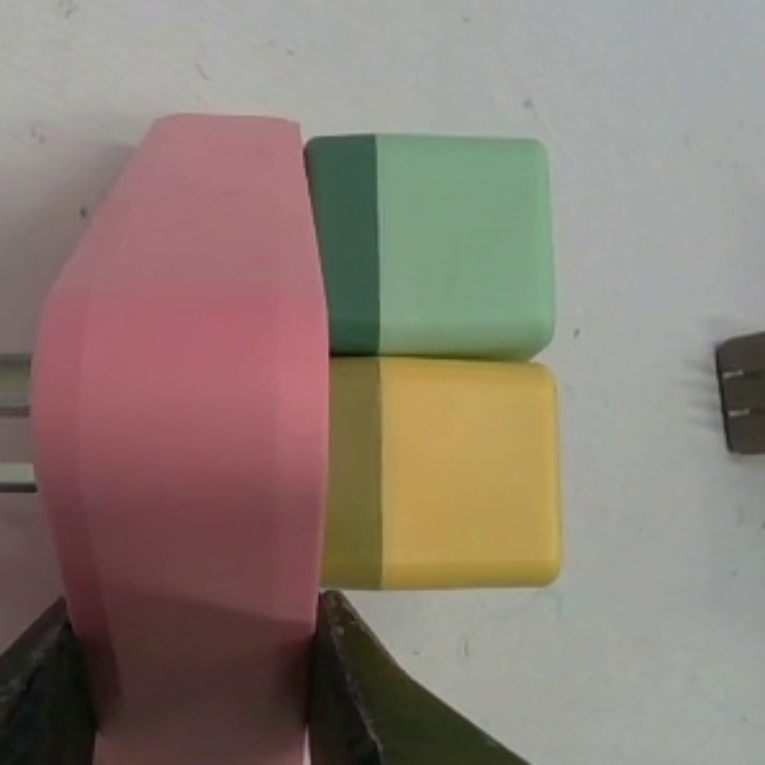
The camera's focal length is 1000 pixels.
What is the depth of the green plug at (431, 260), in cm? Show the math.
Physical span ~ 3.9 cm
Opposite edges: (431, 137), (431, 355)
Span in the image = 355 - 137 = 218 px
Distance = focal length * physical span / span in the image = 1000 * 3.9 / 218 = 17.9 cm
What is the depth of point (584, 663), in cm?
28.7
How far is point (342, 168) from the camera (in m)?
0.18
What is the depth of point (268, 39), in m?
0.24
